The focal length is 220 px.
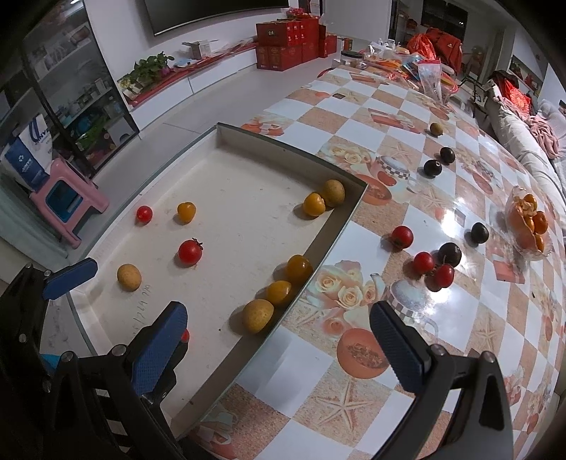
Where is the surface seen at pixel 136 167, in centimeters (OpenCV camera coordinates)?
(-89.6, -47.4, 111.3)

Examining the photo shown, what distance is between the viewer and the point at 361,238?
203 millimetres

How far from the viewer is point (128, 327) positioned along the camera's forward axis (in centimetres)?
16.4

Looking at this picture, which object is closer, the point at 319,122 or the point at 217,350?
the point at 217,350

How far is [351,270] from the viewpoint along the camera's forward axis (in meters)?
0.189

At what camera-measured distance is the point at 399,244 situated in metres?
0.185

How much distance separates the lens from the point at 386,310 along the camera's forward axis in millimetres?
89

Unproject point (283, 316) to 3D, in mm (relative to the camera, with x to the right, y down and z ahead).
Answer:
(4, 53, 148)

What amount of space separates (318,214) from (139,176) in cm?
127.7

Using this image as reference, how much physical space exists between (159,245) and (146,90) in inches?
67.86

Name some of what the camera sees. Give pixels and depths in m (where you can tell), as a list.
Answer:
- pink stool (67,198)
- tan fruit (257,316): 0.148 m
- shallow white tray (339,219)

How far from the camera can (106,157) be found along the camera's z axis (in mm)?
1113

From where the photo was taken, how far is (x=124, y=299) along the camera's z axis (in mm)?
178

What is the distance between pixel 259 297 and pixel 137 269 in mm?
124

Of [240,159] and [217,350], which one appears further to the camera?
[240,159]

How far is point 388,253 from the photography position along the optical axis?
193 mm

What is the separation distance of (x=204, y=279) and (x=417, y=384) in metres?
0.178

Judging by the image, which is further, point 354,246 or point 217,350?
point 354,246
